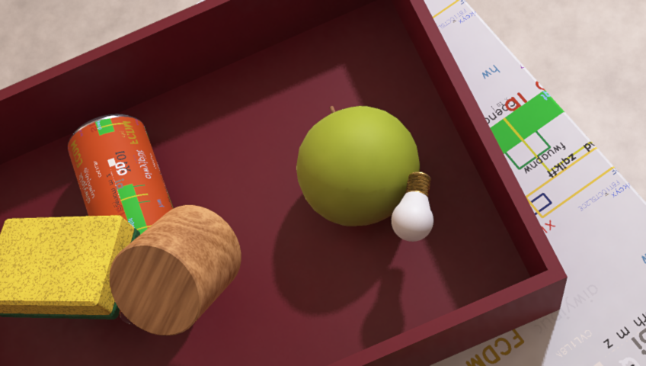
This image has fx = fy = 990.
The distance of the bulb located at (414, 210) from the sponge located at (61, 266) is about 8 in.
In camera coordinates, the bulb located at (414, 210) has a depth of 22 in.
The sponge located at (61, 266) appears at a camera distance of 23 in.
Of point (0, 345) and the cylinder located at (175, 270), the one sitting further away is point (0, 345).
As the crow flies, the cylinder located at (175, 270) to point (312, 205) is 4 in.
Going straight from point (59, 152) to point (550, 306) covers 14 in.
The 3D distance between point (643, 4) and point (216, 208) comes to 47 in.
